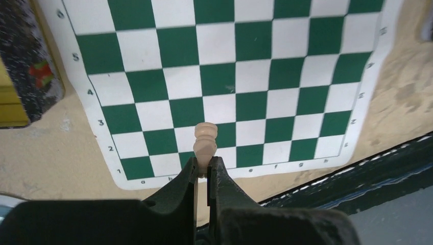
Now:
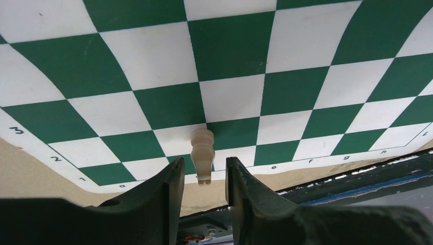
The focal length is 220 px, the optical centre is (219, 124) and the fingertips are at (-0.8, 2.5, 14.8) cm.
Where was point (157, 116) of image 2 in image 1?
[178, 118]
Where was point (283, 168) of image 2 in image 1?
[257, 172]
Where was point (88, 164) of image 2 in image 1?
[128, 156]
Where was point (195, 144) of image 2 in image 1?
[198, 136]
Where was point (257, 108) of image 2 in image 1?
[233, 116]
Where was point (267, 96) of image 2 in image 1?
[238, 108]
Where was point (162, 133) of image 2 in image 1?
[179, 131]
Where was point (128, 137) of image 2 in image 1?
[158, 133]
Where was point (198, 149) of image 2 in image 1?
[201, 143]
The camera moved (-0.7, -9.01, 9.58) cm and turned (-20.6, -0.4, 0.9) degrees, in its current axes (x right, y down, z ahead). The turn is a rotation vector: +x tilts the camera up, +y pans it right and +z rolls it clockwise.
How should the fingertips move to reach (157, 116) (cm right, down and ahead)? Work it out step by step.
Match in image 1: (178, 118)
Lens distortion: small
Corrected for the turn = (178, 118) rotated by (20.6, 0.4, -0.9) degrees = (176, 35)
Parallax in y = 35 - 116 = -81 px
Pixels from centre = 35 - 124 = -89 px
Depth = (focal length * move down - pixels from centre * move ahead) / parallax = (220 * (-9.01) - (-89) * 9.58) / (-81) = (-1982.2 - (-852.62)) / (-81) = -1129.58 / (-81) = 13.9 cm
Right of the camera = (x - centre x) * depth / focal length = (157 - 219) * 13.9 / 220 = -3.9 cm
Down from the camera = (y - centre y) * depth / focal length = (116 - 124) * 13.9 / 220 = -0.5 cm
Offset = (right, down, depth) - fingertips = (-3.9, -0.5, 13.9) - (-0.8, 2.5, 14.8) = (-3.1, -3.0, -0.9) cm
Would the fingertips close on that exact spot? no
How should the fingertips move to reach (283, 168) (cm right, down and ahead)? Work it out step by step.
Match in image 1: (257, 172)
Lens distortion: small
Corrected for the turn = (257, 172) rotated by (20.6, 0.4, -0.9) degrees = (258, 91)
Parallax in y = 91 - 168 = -77 px
Pixels from centre = 91 - 124 = -33 px
Depth = (focal length * move down - pixels from centre * move ahead) / parallax = (220 * (-9.01) - (-33) * 9.58) / (-77) = (-1982.2 - (-316.14)) / (-77) = -1666.06 / (-77) = 21.6 cm
Right of the camera = (x - centre x) * depth / focal length = (283 - 219) * 21.6 / 220 = 6.3 cm
Down from the camera = (y - centre y) * depth / focal length = (168 - 124) * 21.6 / 220 = 4.3 cm
Offset = (right, down, depth) - fingertips = (6.3, 4.3, 21.6) - (-0.8, 2.5, 14.8) = (7.1, 1.8, 6.8) cm
Would the fingertips close on that exact spot? no
